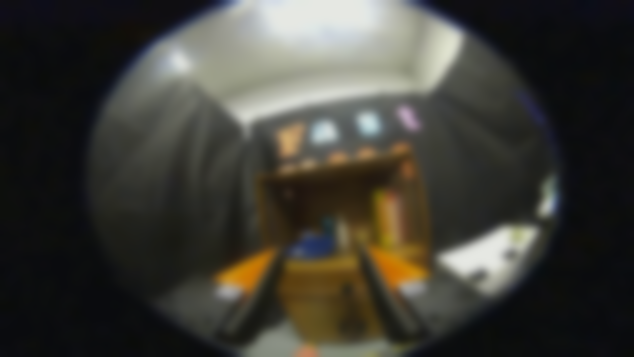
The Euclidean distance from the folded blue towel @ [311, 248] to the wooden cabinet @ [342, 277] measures 20.3 cm.
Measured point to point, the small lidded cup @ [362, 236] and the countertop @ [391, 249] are 19.8 cm apart.
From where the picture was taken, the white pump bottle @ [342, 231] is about 79.5 cm away.
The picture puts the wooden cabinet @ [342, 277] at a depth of 44.9 cm.
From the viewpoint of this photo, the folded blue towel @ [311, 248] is 61.3 cm away.
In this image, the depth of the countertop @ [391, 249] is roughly 54.8 cm.
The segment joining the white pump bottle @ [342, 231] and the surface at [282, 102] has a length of 175.9 cm.
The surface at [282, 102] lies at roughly 168.5 cm from the camera.
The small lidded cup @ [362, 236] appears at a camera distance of 73.1 cm.
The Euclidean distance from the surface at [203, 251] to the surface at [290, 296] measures 54.3 cm.
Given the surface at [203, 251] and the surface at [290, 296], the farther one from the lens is the surface at [203, 251].
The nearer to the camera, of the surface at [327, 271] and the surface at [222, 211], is the surface at [327, 271].
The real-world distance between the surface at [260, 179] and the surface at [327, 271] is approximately 45.4 cm.
